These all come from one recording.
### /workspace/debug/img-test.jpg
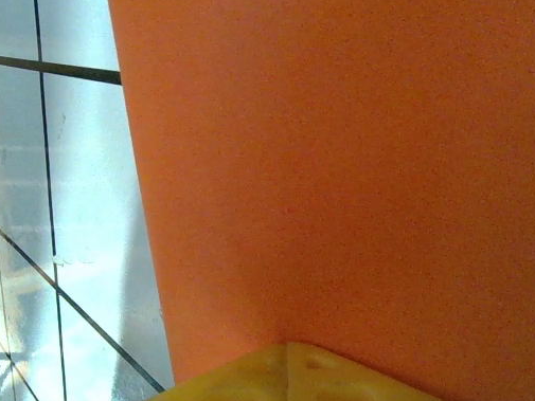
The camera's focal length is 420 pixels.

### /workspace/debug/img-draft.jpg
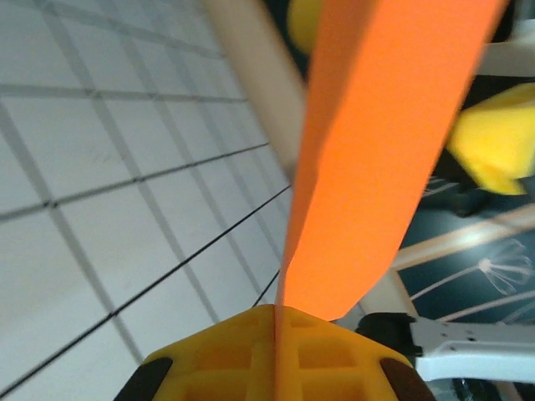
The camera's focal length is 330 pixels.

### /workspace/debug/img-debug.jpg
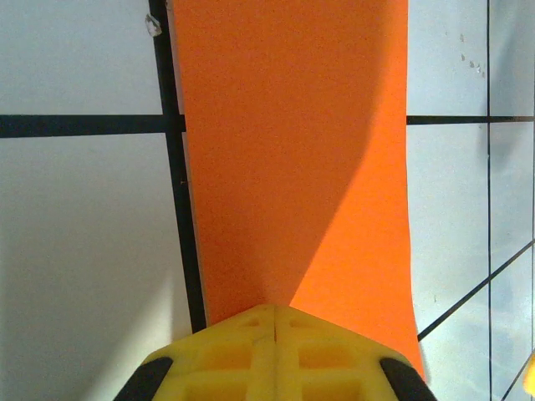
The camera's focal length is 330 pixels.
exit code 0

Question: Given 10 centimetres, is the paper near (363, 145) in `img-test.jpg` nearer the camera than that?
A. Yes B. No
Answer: A.

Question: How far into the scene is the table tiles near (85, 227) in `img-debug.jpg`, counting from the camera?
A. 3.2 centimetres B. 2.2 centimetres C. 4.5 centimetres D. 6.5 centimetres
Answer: D.

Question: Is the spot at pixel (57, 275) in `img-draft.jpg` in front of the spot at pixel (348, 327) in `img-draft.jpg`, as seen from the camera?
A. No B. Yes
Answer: B.

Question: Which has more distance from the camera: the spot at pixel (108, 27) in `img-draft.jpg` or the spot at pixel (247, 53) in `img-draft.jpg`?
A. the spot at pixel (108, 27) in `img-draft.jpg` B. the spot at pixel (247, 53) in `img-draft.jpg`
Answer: B.

